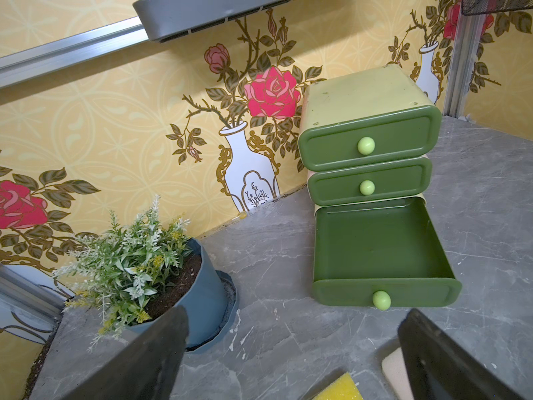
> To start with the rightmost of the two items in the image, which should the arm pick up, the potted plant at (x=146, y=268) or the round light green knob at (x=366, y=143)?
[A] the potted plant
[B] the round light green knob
B
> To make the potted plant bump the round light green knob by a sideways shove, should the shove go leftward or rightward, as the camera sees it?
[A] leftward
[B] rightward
B
